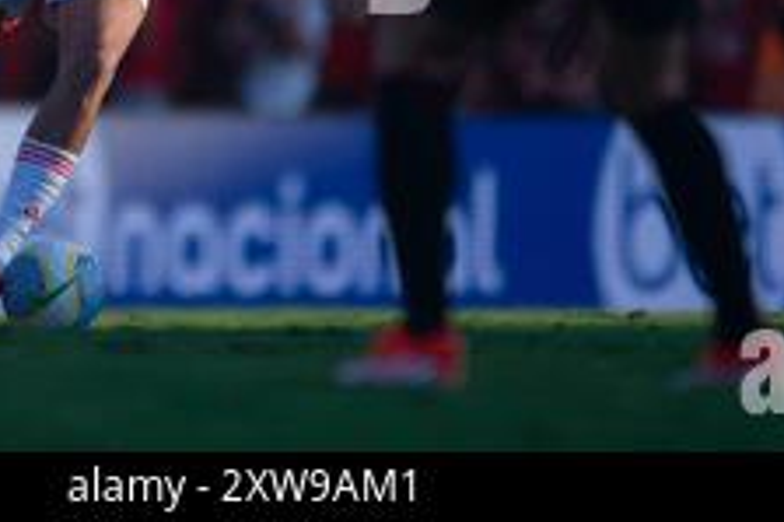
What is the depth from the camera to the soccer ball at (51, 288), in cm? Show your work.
Edges: (2, 282), (103, 282)
Physical size parallel to the image plane: about 30.1 cm
Apparent size = 103 - 2 = 101 px
Focal length: about 3950 px
Distance = focal length * physical size / apparent size = 3950 * 30.1 / 101 = 1177.2 cm
